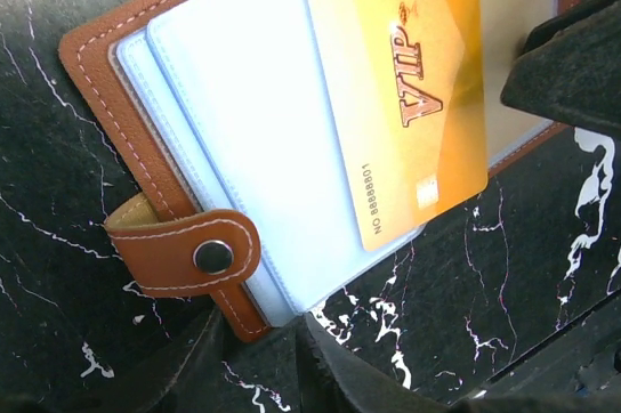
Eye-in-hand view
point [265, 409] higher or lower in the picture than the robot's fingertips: Lower
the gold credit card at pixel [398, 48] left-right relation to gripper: Right
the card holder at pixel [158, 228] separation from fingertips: 2.2 inches
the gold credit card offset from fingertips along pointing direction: 1.7 inches
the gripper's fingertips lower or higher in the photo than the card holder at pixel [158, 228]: Lower
